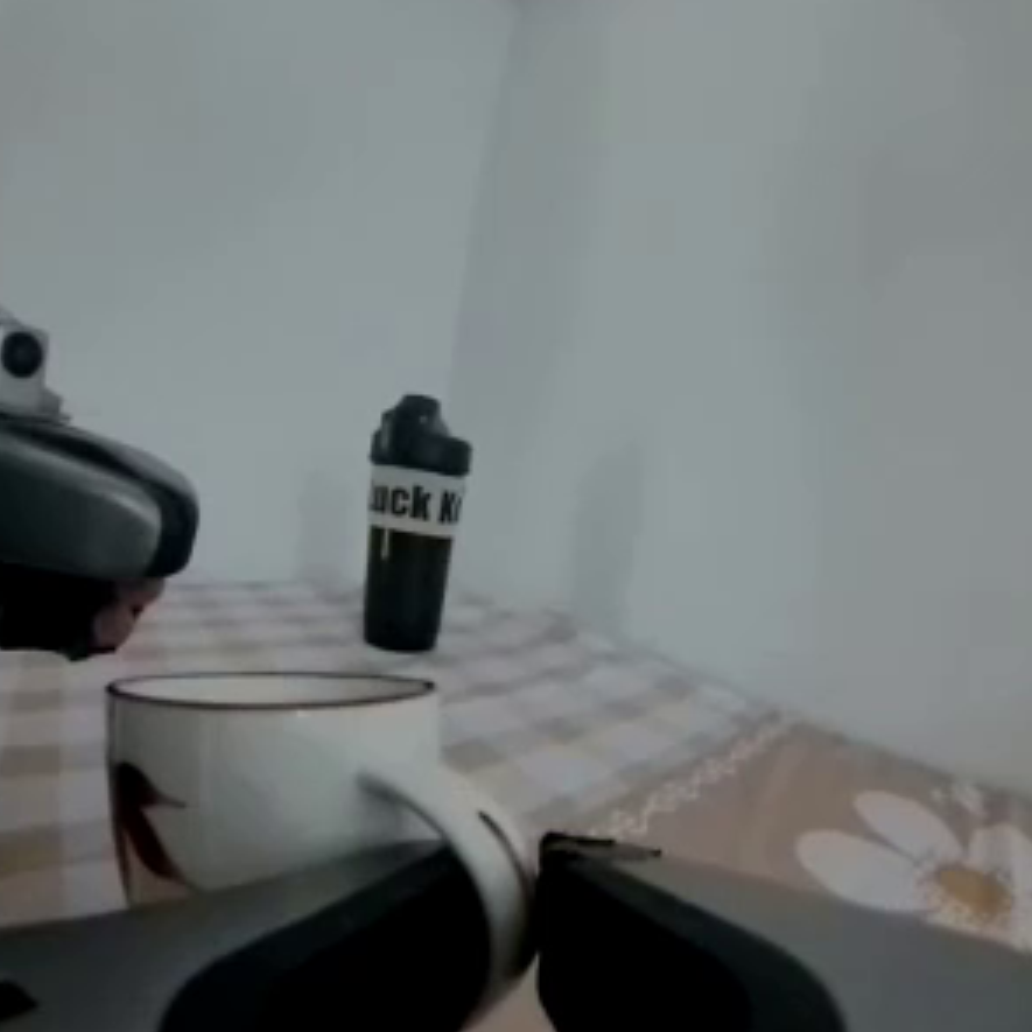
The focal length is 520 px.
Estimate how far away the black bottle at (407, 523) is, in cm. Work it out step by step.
Actual span ≈ 7.3 cm
Opposite edges: (369, 522), (456, 526)
Span in pixels = √((456 − 369)² + (526 − 522)²) = 87 px
Depth = focal length × actual span / span in pixels = 520 × 7.3 / 87 = 43.6 cm
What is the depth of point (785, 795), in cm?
28.4
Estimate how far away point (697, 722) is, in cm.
38.0
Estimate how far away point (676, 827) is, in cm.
24.6
